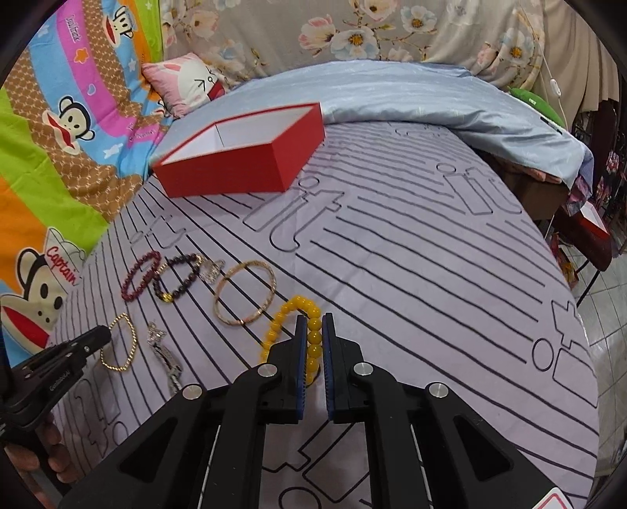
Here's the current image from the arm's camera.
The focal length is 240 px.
deeper object, point 394,340 vs point 354,295: point 354,295
Euclidean point 354,295–point 180,245: 207 mm
range to point 231,388: 62 mm
